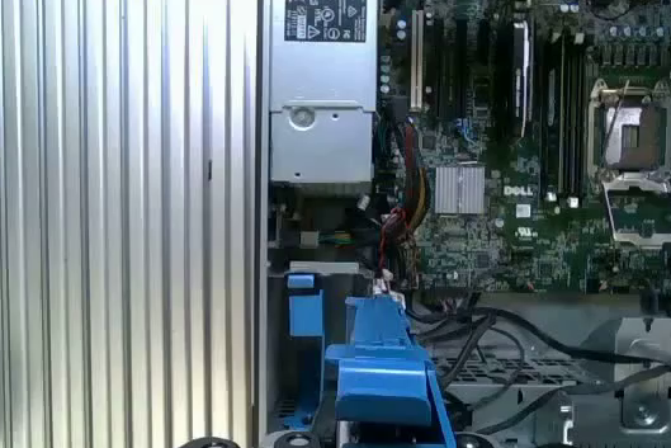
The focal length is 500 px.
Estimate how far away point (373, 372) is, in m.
0.105
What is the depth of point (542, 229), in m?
0.454
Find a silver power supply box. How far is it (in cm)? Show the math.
Position in the image: (322, 70)
Edge pixels: (269, 62), (376, 65)
Apparent size = sqrt((376 - 269)^2 + (65 - 62)^2) = 107 px
Physical size: about 6.5 cm
Distance = focal length * physical size / apparent size = 500 * 6.5 / 107 = 30.4 cm
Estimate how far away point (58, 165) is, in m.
0.479
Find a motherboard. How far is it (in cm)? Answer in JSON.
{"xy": [558, 102], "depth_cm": 43.9}
